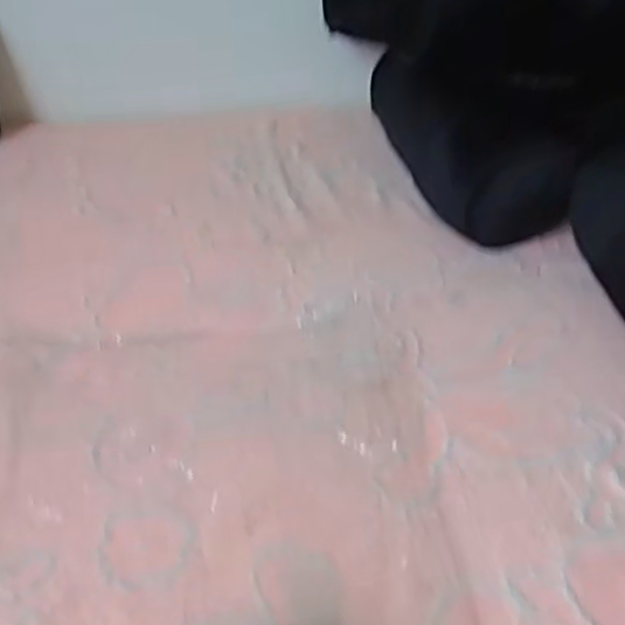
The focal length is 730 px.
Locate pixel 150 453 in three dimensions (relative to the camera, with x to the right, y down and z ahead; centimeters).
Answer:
(-10.4, 9.0, 45.8)

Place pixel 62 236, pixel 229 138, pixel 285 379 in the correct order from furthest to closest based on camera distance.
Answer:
pixel 229 138 → pixel 62 236 → pixel 285 379

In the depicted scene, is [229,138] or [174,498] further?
[229,138]

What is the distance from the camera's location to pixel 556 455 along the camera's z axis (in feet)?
1.580

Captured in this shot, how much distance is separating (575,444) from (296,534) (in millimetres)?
201

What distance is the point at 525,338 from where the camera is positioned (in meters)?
0.583

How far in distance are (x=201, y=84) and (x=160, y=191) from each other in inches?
16.39

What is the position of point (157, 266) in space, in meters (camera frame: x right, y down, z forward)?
(-0.137, -0.040, 0.642)

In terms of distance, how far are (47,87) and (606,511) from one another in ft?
3.013

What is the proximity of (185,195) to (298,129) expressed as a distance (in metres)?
0.216

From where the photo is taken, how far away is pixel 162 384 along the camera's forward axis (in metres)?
0.515

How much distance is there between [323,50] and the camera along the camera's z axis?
3.537 ft

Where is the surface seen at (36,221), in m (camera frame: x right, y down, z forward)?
(-0.262, -0.086, 0.688)

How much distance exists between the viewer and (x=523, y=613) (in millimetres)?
390

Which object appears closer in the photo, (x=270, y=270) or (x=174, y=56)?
(x=270, y=270)

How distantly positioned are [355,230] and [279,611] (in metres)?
0.400

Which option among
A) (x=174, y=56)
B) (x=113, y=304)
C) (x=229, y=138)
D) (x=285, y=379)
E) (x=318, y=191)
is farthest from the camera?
(x=174, y=56)

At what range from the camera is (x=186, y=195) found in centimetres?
73.8

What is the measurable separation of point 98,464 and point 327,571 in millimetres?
160

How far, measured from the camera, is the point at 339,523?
16.62 inches

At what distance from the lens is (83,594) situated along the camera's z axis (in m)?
0.381

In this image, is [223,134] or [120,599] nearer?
[120,599]

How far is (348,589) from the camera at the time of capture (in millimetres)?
391
